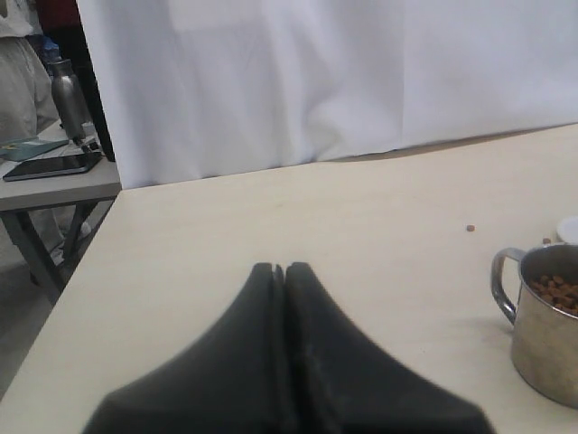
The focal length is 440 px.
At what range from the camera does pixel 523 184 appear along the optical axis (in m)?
0.546

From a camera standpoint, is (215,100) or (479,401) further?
(215,100)

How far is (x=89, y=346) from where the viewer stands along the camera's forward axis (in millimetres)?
403

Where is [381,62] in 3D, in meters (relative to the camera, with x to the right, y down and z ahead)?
(0.128, -0.182, 0.606)

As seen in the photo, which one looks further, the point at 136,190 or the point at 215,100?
the point at 136,190

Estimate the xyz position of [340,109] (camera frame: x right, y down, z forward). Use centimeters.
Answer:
(7.6, -12.5, 63.8)

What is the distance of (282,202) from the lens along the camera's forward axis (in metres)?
0.588

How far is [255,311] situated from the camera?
87mm

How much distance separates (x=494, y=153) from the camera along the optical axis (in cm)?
63.2

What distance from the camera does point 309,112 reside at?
64.6cm

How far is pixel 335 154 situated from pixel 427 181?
146mm

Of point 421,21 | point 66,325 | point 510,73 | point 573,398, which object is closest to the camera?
point 573,398

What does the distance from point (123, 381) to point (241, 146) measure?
0.381m

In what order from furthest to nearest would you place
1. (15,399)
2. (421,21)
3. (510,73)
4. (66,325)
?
(510,73), (421,21), (66,325), (15,399)

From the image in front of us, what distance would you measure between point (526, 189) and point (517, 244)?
0.394 ft

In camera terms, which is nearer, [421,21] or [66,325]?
[66,325]

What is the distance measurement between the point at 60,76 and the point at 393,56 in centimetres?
70.4

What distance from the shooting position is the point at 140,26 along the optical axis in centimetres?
58.8

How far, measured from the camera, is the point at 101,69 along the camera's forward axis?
613 millimetres

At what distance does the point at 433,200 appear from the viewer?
1.778ft

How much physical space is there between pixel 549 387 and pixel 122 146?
59.1cm

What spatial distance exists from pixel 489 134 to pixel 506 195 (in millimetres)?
175

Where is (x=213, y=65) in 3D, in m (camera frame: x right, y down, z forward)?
(-0.100, -0.179, 0.608)
